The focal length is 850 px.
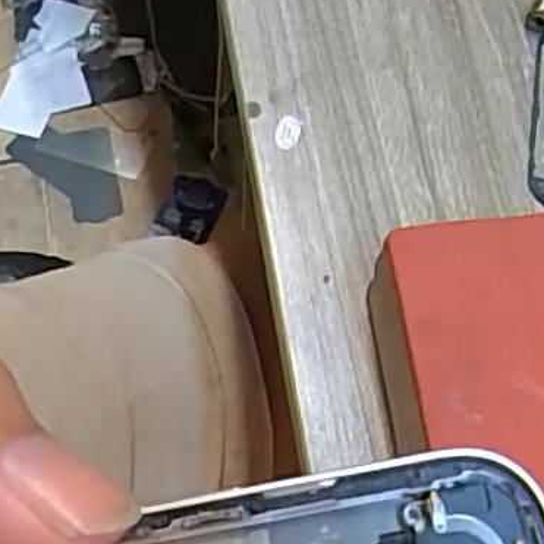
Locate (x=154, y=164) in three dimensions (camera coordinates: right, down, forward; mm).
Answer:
(-154, -141, 1102)

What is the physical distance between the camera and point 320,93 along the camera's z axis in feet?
0.87

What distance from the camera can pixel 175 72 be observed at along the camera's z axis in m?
1.10

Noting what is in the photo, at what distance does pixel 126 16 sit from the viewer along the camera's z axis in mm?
1135

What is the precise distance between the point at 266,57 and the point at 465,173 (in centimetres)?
7.3

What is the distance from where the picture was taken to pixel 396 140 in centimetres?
26.0

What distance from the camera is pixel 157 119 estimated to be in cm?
110.4

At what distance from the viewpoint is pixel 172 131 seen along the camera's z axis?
1095 mm

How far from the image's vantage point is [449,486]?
11.7 cm

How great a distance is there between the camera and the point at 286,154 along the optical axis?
25.7 cm

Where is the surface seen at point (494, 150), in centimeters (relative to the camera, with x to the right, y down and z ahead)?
(6.8, -3.8, 26.0)

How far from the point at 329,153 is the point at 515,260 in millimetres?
76

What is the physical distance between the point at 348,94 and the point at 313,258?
5.7 centimetres

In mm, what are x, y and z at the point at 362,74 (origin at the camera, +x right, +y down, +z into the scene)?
(29, -63, 268)

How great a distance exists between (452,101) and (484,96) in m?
0.01

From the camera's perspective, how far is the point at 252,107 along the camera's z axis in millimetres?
262

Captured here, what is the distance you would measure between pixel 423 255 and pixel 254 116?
0.275ft
